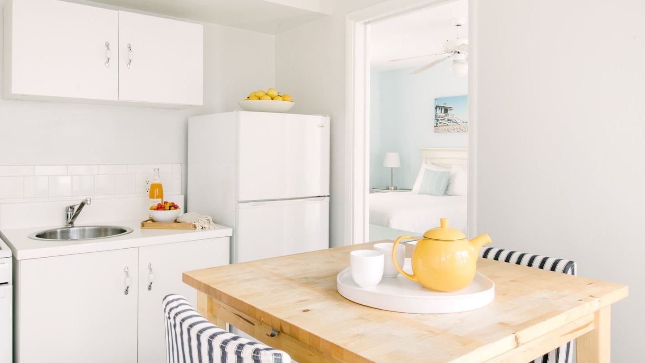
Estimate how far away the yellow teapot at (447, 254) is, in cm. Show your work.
Endpoints: (394, 240), (476, 271)
True span ≈ 21.3 cm
Span in the image = √((476 − 394)² + (271 − 240)²) = 88 px
Focal length ≈ 500 px
Distance from the camera = focal length × true span ÷ span in the image = 500 × 21.3 ÷ 88 = 121.0 cm
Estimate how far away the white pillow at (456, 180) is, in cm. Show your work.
Endpoints: (458, 165), (456, 196)
True span ≈ 37.0 cm
Span in the image = √((458 − 456)² + (196 − 165)²) = 31 px
Distance from the camera = focal length × true span ÷ span in the image = 500 × 37.0 ÷ 31 = 596.8 cm
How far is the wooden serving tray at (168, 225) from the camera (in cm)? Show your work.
Endpoints: (140, 223), (194, 224)
True span ≈ 28.9 cm
Span in the image = √((194 − 140)² + (224 − 223)²) = 54 px
Distance from the camera = focal length × true span ÷ span in the image = 500 × 28.9 ÷ 54 = 267.6 cm
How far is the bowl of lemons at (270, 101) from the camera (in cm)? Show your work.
Endpoints: (241, 101), (293, 104)
True span ≈ 31.6 cm
Span in the image = √((293 − 241)² + (104 − 101)²) = 52 px
Distance from the camera = focal length × true span ÷ span in the image = 500 × 31.6 ÷ 52 = 303.8 cm
